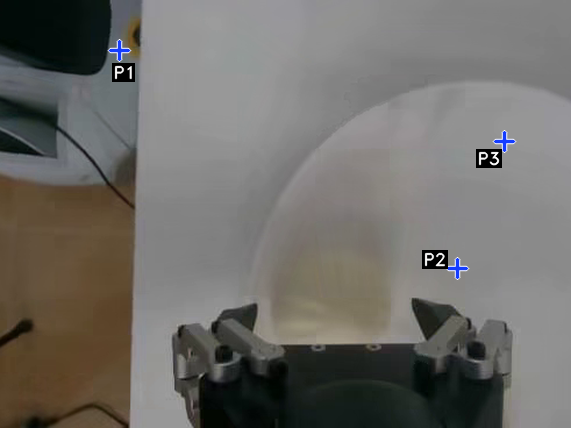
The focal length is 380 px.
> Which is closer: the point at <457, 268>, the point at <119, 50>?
point at <457, 268>
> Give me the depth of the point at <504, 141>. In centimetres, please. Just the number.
25.3
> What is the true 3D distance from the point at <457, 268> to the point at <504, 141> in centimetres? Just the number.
9.5
